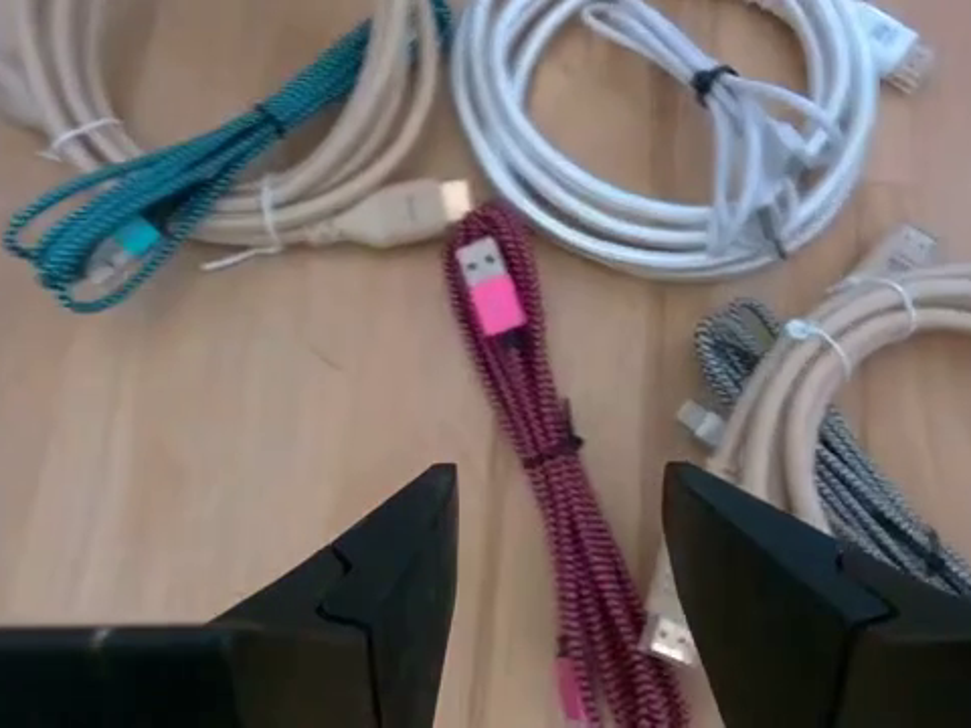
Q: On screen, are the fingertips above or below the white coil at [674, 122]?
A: below
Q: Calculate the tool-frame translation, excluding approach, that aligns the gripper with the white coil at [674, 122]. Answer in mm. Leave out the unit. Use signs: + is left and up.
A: (-53, 59)
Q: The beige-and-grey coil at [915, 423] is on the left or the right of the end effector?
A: right
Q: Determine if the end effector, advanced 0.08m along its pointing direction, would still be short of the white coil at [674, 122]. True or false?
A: true
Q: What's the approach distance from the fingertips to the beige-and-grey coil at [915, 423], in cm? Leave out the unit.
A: 9.7
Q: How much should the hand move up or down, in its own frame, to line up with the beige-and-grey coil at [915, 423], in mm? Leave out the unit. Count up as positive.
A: -33
